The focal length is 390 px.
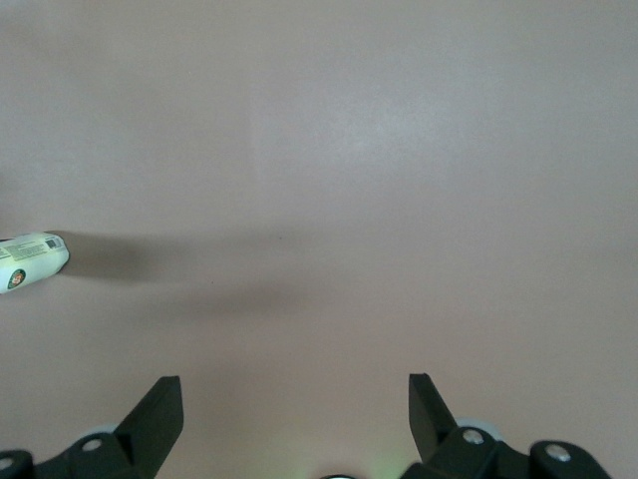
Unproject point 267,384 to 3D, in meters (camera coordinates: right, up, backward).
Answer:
(-0.094, -0.253, -0.679)

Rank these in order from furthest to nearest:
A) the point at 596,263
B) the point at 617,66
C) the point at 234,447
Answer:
1. the point at 234,447
2. the point at 596,263
3. the point at 617,66

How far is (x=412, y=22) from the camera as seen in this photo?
57.6cm

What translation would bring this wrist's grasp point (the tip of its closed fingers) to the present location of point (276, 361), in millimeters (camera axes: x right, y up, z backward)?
(-67, -150, -507)

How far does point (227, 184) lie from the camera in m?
0.615

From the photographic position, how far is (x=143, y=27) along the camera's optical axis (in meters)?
0.573

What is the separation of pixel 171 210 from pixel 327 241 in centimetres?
25.7

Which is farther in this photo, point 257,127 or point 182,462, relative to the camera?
point 182,462

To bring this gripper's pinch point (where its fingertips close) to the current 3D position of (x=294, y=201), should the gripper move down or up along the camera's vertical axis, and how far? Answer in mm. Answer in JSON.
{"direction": "up", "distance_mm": 124}

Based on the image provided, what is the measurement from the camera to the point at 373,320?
2.162ft

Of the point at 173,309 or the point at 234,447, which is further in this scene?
the point at 234,447

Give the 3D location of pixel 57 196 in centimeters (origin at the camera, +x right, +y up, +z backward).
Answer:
(-42.5, 7.2, -61.6)

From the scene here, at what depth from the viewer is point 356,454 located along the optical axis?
0.706 meters

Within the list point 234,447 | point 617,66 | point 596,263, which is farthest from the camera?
point 234,447

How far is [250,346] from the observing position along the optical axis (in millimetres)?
666

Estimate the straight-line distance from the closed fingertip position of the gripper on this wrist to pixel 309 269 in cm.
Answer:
47.8

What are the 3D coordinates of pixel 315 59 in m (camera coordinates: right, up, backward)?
(-0.009, 0.276, -0.584)

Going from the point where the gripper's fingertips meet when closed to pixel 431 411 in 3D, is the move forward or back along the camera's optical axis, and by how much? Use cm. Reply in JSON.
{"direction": "back", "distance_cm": 4.0}

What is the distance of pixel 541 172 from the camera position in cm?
61.8

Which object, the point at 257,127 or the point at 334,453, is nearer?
the point at 257,127

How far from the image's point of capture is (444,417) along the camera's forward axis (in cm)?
11.4

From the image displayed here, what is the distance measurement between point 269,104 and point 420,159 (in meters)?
0.251

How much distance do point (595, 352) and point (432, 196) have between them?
0.411m

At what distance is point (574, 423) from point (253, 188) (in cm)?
71.2

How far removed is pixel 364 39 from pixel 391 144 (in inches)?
6.34

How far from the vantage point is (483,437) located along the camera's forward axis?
10.2 cm

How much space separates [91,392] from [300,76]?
64.9 cm
